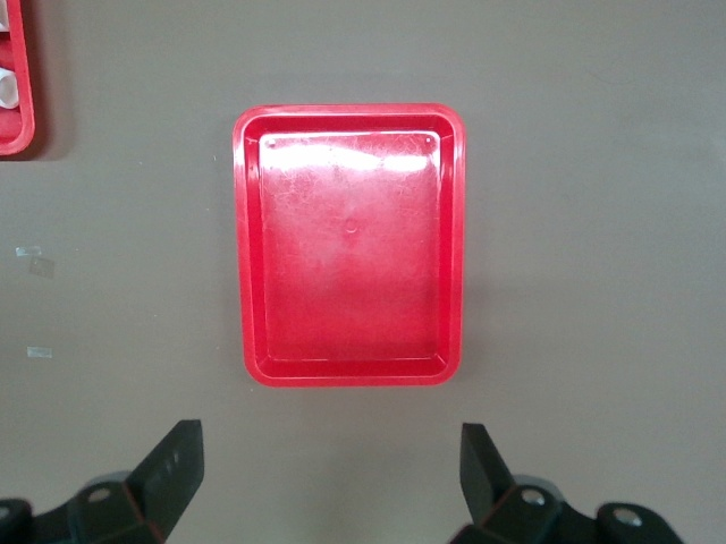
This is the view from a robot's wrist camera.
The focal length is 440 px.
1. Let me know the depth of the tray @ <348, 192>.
53.8 centimetres
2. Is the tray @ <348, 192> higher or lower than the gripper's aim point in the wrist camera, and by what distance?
up: 11.5 centimetres
